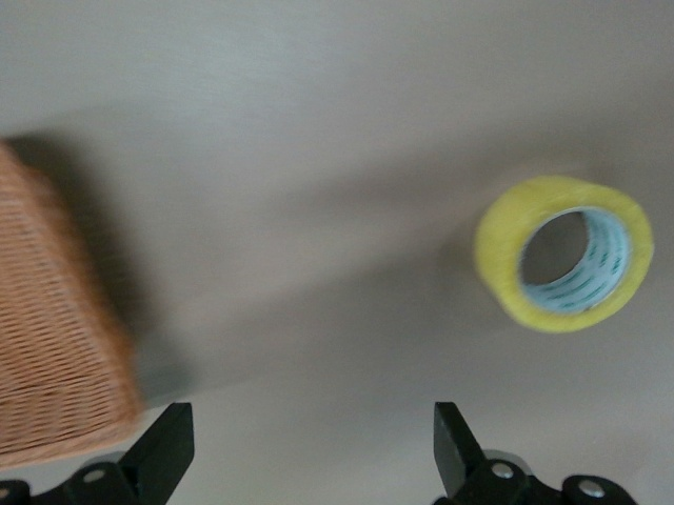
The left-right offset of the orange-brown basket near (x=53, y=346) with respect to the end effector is 9.1 in left.
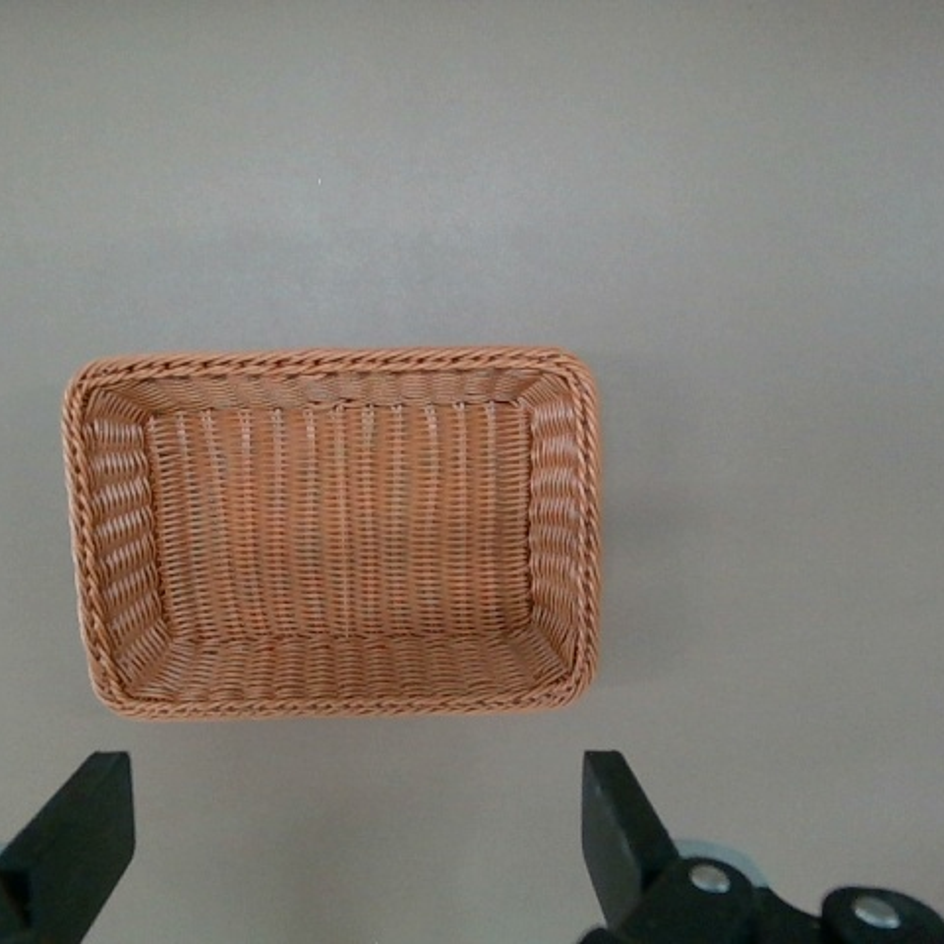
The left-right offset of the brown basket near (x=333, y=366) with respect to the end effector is 1.4 in left.
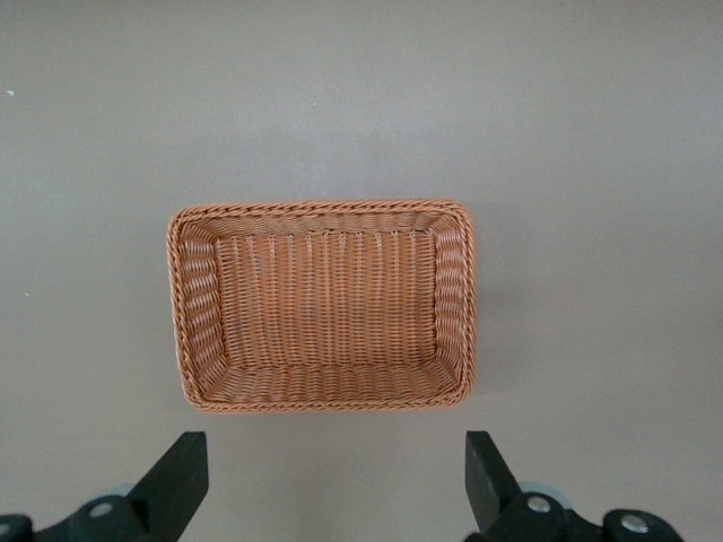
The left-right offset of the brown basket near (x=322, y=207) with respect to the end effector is 1.4 in left.
